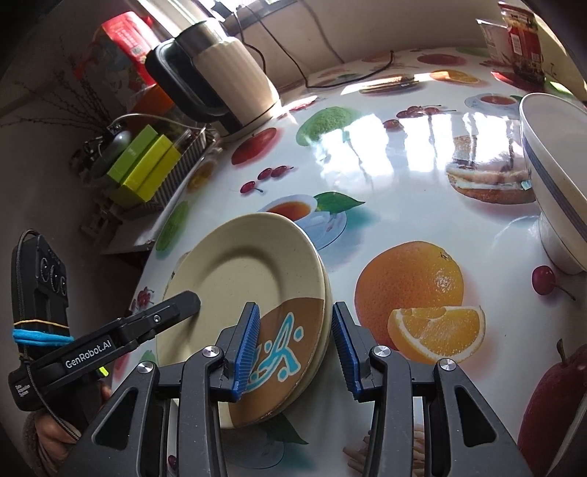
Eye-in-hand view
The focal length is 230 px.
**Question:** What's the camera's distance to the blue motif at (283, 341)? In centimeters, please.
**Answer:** 10.7

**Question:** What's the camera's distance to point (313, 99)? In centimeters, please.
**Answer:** 31.1

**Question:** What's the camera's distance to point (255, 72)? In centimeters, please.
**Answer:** 29.7

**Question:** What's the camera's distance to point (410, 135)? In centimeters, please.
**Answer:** 16.8

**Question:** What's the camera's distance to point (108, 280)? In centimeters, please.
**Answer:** 76.6

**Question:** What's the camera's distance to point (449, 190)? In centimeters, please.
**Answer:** 12.6

